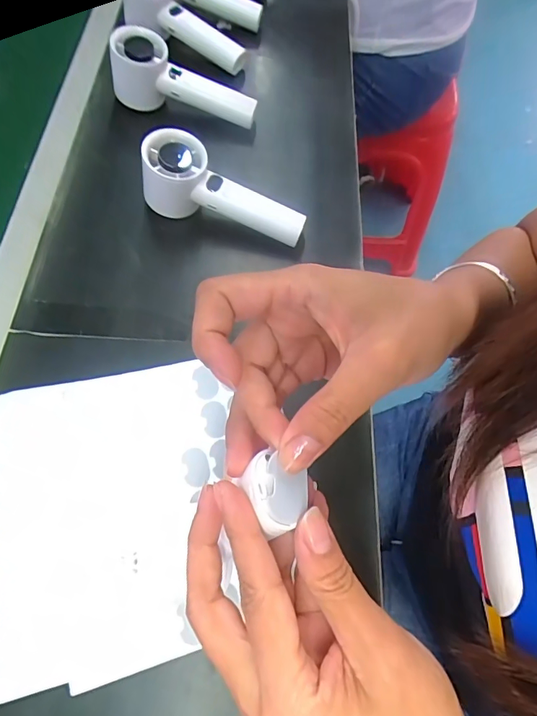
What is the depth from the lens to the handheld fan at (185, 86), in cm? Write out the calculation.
Edge pixels: (110, 34), (251, 128)
Physical span across the line of sight: about 17.9 cm
Span in the image = sqrt((251 - 110)^2 + (128 - 34)^2) = 169 px
Focal length: about 430 px
Depth = focal length * physical span / span in the image = 430 * 17.9 / 169 = 45.5 cm
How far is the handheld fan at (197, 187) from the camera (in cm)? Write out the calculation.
Edge pixels: (143, 139), (294, 247)
Physical span across the line of sight: about 17.3 cm
Span in the image = sqrt((294 - 143)^2 + (247 - 139)^2) = 186 px
Depth = focal length * physical span / span in the image = 430 * 17.3 / 186 = 40.0 cm
